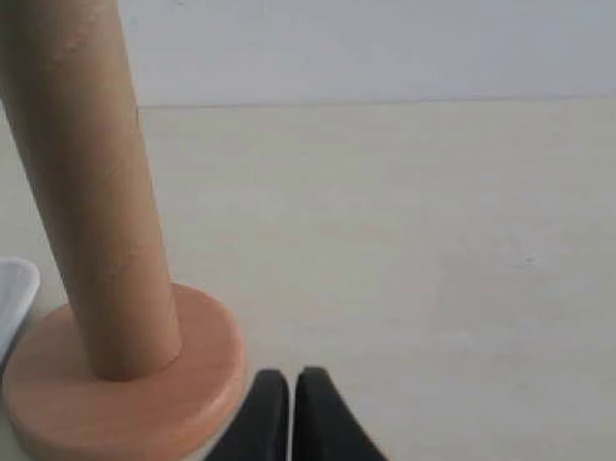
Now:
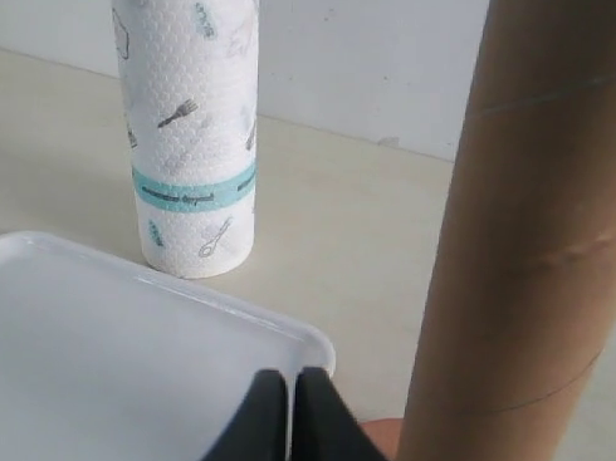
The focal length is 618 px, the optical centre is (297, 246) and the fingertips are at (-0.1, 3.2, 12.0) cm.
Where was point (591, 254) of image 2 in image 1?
[68, 58]
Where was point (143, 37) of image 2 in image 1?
out of view
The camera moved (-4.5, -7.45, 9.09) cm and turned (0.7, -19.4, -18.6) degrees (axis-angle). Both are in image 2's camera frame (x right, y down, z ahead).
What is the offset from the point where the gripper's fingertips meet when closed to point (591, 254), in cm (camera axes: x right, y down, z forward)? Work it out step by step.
In image 1: (68, 58)
Lens distortion: small
Corrected for the turn = (68, 58) rotated by (-0.7, 19.4, 18.6) degrees = (350, 48)
Shift in x = 350 - 591 = -241 px
Pixels from centre = 350 - 297 = 53 px
Depth = (focal length * move right - pixels from centre * move ahead) / shift = (618 * (-4.5) - 53 * 9.09) / (-241) = (-2781 - 481.77) / (-241) = -3262.77 / (-241) = 13.5 cm
Right of the camera = (x - centre x) * depth / focal length = (591 - 297) * 13.5 / 618 = 6.4 cm
Down from the camera = (y - centre y) * depth / focal length = (254 - 246) * 13.5 / 618 = 0.2 cm
Offset = (right, down, depth) - fingertips = (6.4, 0.2, 13.5) - (-0.1, 3.2, 12.0) = (6.5, -3.0, 1.5) cm
If I closed now, would that point be between the fingertips? no
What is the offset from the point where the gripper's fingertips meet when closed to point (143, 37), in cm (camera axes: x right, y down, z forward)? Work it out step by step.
In image 1: out of view, so can't triangulate
Estimated depth ≈ 32.1 cm
Right of the camera = (x - centre x) * depth / focal length = (143 - 297) * 32.1 / 618 = -8.0 cm
Down from the camera = (y - centre y) * depth / focal length = (37 - 246) * 32.1 / 618 = -10.9 cm
Offset = (right, down, depth) - fingertips = (-8.0, -10.9, 32.1) - (-0.1, 3.2, 12.0) = (-7.9, -14.1, 20.1) cm
If I closed now, would that point be between the fingertips? no
